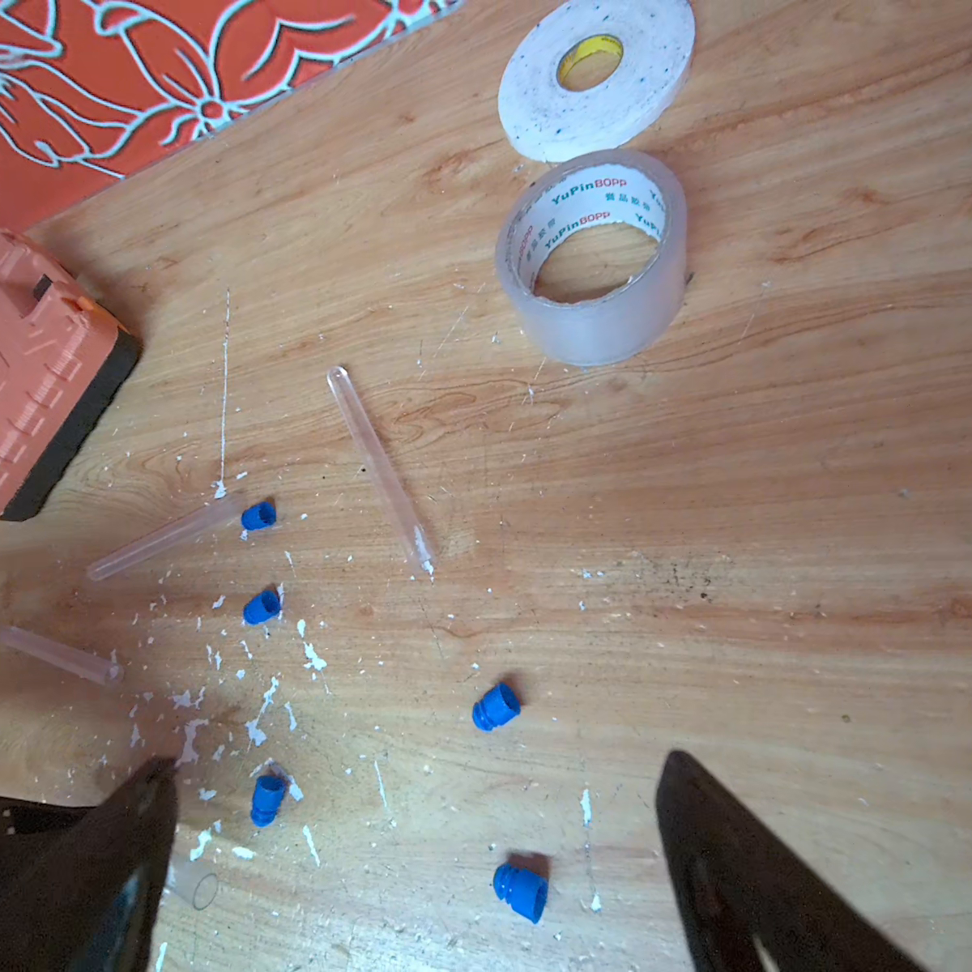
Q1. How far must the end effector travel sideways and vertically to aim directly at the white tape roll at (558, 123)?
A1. Jog 86 millimeters right and 120 millimeters up.

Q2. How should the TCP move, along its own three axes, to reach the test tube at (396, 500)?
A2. Move the gripper 17 millimeters left, 72 millimeters down and 225 millimeters forward.

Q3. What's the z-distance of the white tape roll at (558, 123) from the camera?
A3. Looks like 352 millimeters.

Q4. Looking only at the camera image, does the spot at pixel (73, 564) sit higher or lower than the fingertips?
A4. In the camera image, the spot at pixel (73, 564) appears higher than the fingertips.

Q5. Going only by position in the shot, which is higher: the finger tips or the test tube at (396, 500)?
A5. In the shot, the test tube at (396, 500) appears higher than the finger tips.

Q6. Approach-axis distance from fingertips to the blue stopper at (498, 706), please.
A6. Something like 124 millimeters.

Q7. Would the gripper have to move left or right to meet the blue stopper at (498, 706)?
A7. Hmm, right.

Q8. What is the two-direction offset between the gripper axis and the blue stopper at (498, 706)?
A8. Go 36 millimeters right and 121 millimeters down.

